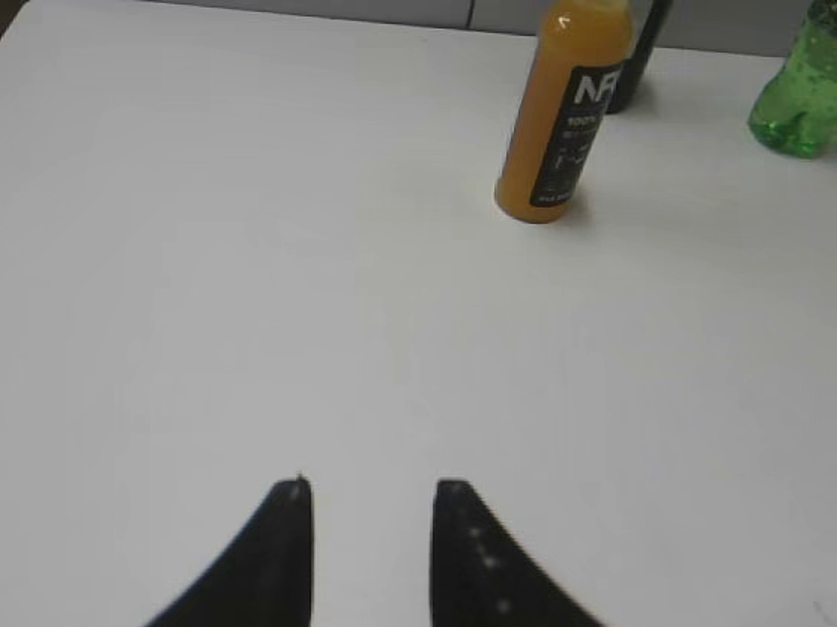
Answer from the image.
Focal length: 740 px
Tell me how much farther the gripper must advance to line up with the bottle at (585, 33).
12.4 in
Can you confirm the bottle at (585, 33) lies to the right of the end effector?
Yes
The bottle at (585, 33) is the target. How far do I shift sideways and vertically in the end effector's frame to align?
Right: 4.4 in, up: 3.4 in
